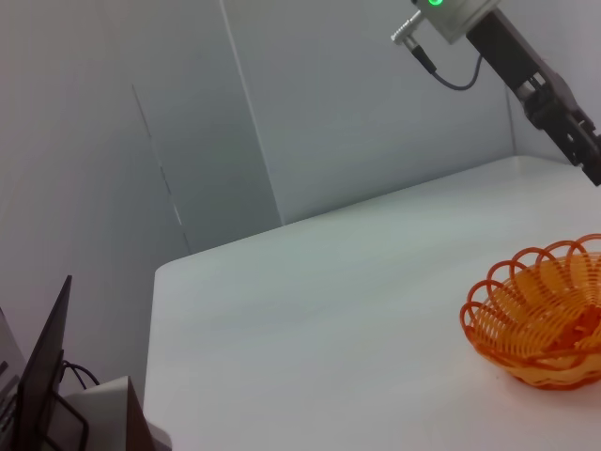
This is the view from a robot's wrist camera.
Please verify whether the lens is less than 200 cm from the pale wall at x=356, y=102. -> yes
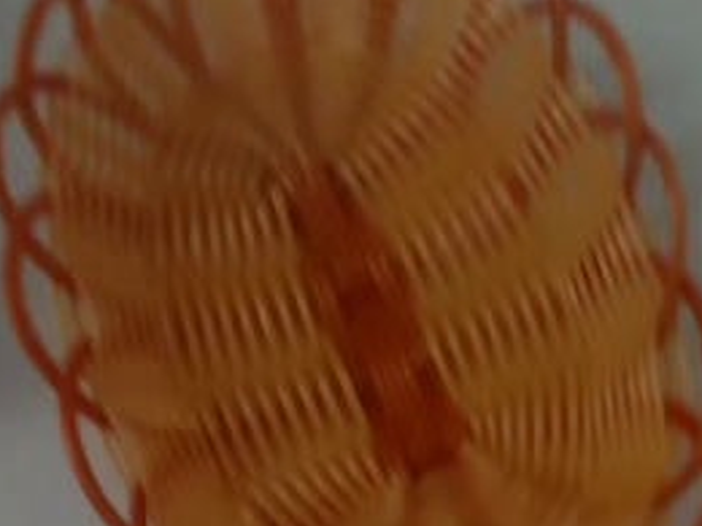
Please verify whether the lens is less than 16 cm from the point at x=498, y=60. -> no
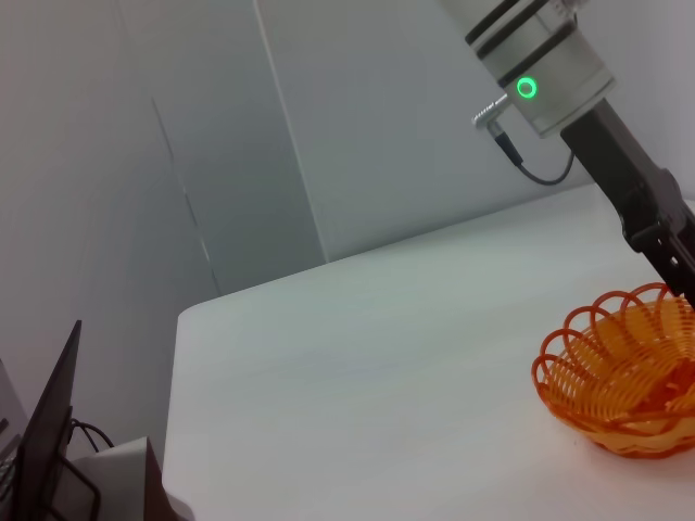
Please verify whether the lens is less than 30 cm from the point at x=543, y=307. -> no
